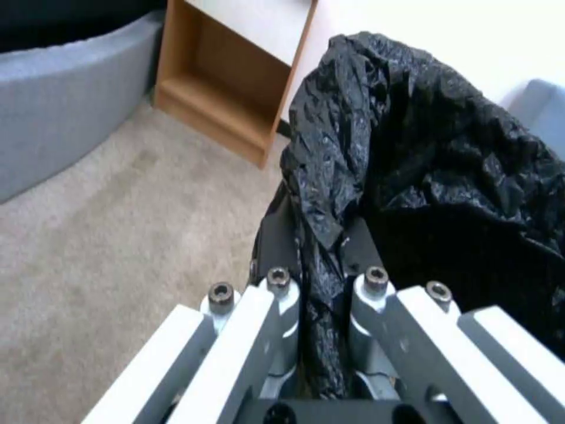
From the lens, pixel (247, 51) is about 1139 millimetres away.
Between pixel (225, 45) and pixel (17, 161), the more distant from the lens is pixel (225, 45).
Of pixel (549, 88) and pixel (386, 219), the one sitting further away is pixel (549, 88).
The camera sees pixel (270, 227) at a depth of 117 millimetres.
